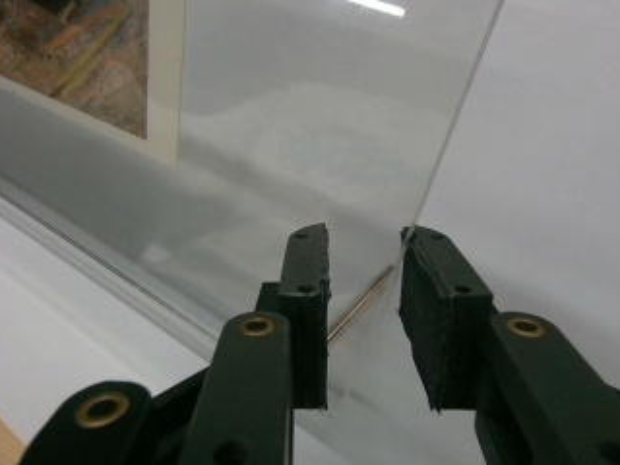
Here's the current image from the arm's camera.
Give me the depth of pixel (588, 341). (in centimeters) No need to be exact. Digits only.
15
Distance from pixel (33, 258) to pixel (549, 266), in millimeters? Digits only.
224
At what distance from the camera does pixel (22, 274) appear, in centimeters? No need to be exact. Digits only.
19
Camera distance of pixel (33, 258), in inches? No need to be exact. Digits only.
8
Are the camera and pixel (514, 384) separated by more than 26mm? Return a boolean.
true
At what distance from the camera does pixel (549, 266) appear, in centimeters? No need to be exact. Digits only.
17
